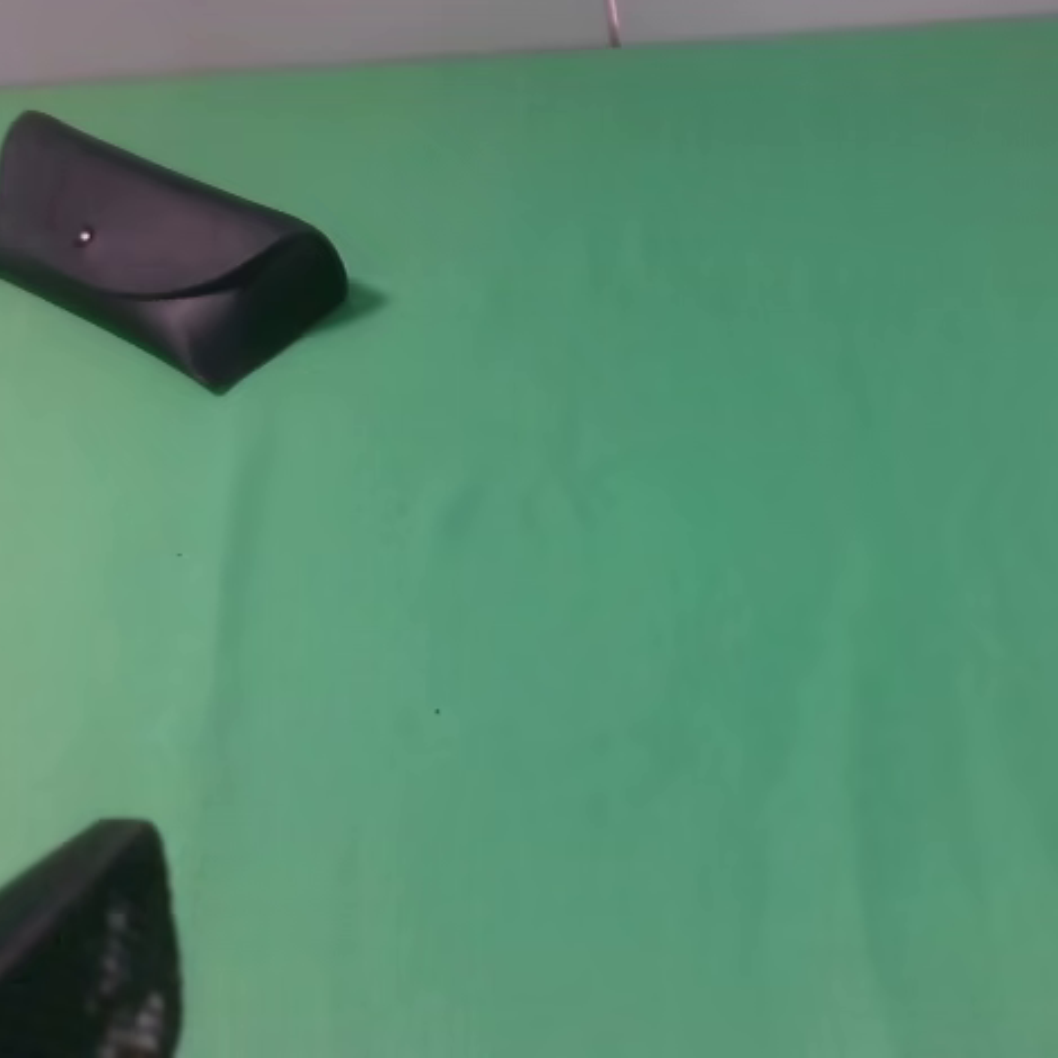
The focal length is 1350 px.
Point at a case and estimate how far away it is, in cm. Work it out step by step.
Position in the image: (145, 253)
Edges: (123, 335), (191, 178)
Span in the image = sqrt((191 - 123)^2 + (335 - 178)^2) = 171 px
True span: about 6.9 cm
Distance = focal length * true span / span in the image = 1350 * 6.9 / 171 = 54.5 cm
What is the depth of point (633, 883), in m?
0.38
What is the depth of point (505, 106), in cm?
63.8
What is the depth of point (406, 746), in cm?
41.7
